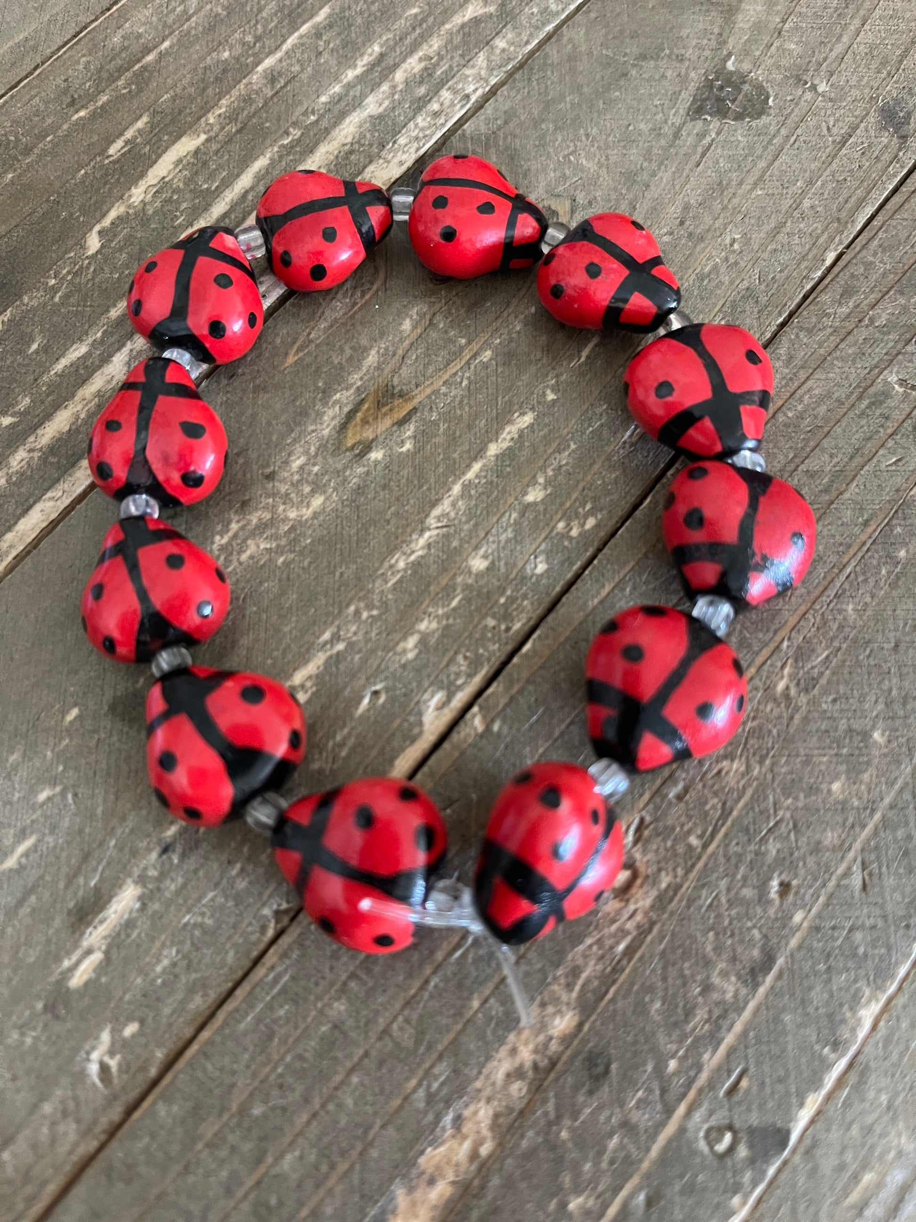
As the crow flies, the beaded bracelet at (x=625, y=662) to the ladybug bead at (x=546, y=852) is 1.9 centimetres.
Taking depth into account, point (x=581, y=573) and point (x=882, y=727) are 3.2 centimetres apart.
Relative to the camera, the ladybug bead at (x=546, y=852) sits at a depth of 10.5 centimetres.
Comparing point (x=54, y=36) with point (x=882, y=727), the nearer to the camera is point (x=882, y=727).
